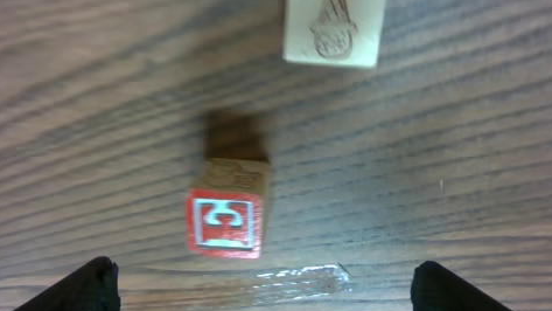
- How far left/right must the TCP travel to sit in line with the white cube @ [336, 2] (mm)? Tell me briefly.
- Probably 19 millimeters to the right.
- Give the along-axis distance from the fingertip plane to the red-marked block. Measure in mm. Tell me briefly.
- Looks like 51 millimeters.
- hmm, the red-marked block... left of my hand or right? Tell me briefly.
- My answer: left.
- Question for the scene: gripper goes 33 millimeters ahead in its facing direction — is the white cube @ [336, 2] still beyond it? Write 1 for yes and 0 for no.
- 1
